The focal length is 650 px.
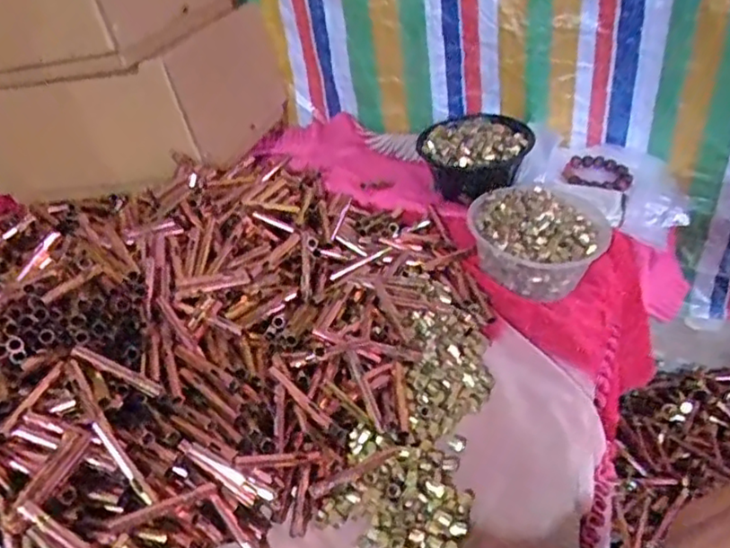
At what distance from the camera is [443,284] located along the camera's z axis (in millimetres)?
791

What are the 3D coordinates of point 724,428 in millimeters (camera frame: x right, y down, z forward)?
(579, 250, 1052)

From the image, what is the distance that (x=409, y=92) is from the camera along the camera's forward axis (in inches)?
42.56

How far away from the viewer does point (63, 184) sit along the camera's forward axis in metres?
1.048

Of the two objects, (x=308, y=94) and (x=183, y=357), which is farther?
(x=308, y=94)

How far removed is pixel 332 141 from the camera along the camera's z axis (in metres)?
1.143

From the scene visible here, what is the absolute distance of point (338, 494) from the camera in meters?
0.577

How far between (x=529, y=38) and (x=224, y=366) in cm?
65.7

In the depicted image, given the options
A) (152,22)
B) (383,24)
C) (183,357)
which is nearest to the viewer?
(183,357)

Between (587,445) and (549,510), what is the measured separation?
0.346 ft

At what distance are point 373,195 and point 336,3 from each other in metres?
0.310

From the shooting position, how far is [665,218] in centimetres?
91.0

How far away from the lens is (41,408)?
1.878 feet

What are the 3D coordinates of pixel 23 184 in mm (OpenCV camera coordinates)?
(-553, -145, 1058)

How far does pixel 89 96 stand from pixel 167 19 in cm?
16.7

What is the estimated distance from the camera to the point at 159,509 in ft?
1.725

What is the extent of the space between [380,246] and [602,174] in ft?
1.260

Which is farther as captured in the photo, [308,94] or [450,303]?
[308,94]

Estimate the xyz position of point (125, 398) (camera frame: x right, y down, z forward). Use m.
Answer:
(-0.217, 0.113, 0.592)

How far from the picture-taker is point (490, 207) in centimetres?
79.7

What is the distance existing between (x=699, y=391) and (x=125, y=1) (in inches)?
41.58

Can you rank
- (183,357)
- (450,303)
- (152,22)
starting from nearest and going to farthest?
(183,357) < (450,303) < (152,22)

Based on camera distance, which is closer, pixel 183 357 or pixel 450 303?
pixel 183 357
